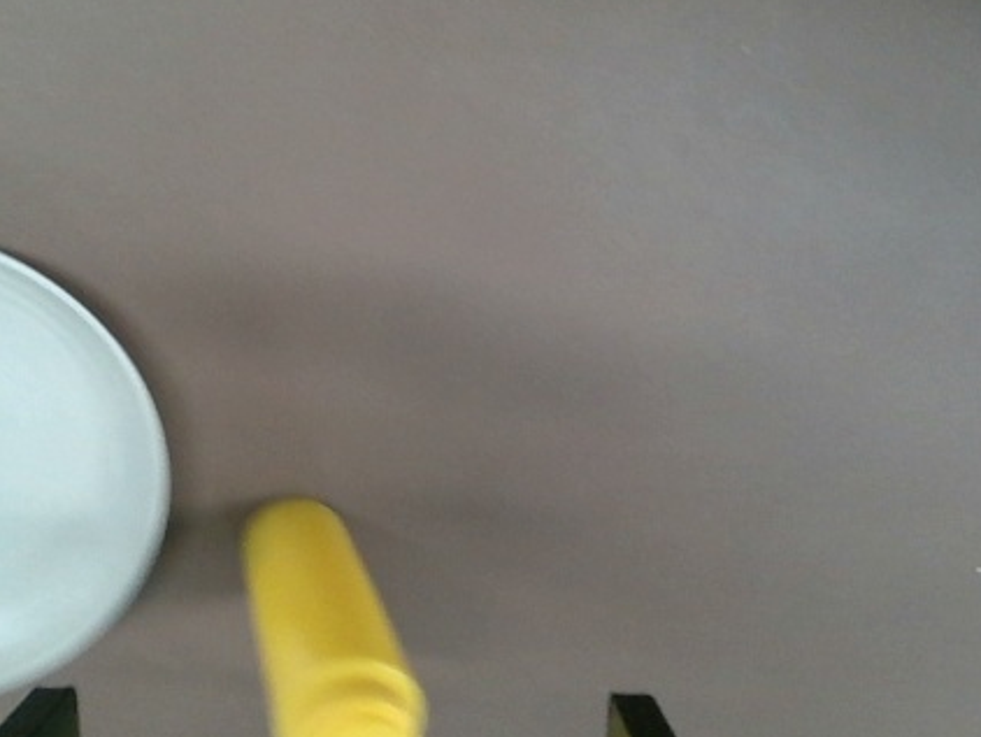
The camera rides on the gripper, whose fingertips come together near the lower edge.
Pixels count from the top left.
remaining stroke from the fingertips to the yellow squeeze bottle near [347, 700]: 11.3 centimetres
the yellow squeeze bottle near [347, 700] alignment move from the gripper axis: 0.8 centimetres left, 5.3 centimetres down
